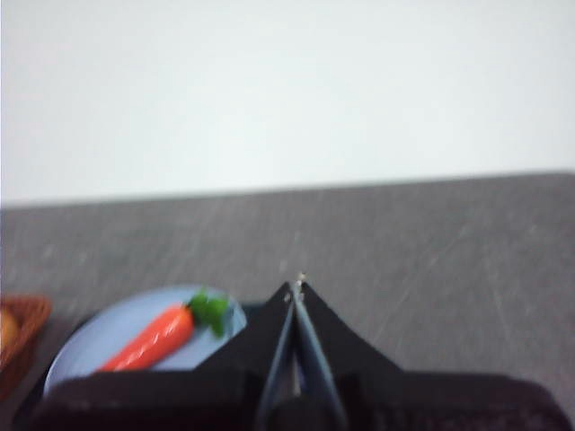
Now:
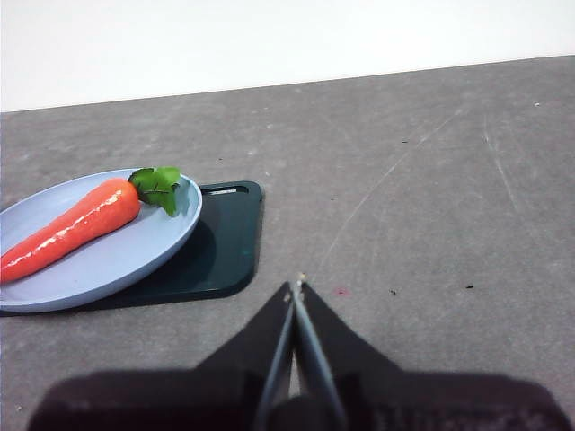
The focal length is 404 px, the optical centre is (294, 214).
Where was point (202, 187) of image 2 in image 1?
[243, 304]
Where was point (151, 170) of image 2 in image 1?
[204, 300]
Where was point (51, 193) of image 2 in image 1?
[118, 312]
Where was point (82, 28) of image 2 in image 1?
[135, 138]
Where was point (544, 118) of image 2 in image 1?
[538, 247]
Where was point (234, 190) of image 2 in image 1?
hidden
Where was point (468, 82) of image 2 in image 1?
[472, 197]
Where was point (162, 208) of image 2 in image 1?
[210, 328]
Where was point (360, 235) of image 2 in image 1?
hidden
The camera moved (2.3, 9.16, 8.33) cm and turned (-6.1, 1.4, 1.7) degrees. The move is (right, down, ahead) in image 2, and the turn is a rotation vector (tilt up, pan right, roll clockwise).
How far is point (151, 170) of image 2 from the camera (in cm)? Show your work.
Same point in image 1: (204, 300)
Lens distortion: small
Corrected for the turn = (204, 300) rotated by (6.1, -1.4, -1.7) degrees = (197, 259)
Parallax in y = 259 − 170 = 89 px
Pixels from centre = 259 − 214 = 45 px
Depth = (focal length × move down − pixels from centre × move ahead) ÷ parallax = (404 × 9.16 − 45 × 8.33) ÷ 89 = (3700.64 − 374.85) ÷ 89 = 3325.79 ÷ 89 = 37.4 cm
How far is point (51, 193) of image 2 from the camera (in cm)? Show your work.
Same point in image 1: (118, 312)
Lens distortion: small
Corrected for the turn = (118, 312) rotated by (6.1, -1.4, -1.7) degrees = (112, 273)
Parallax in y = 273 − 193 = 80 px
Pixels from centre = 273 − 214 = 59 px
Depth = (focal length × move down − pixels from centre × move ahead) ÷ parallax = (404 × 9.16 − 59 × 8.33) ÷ 80 = (3700.64 − 491.47) ÷ 80 = 3209.17 ÷ 80 = 40.1 cm
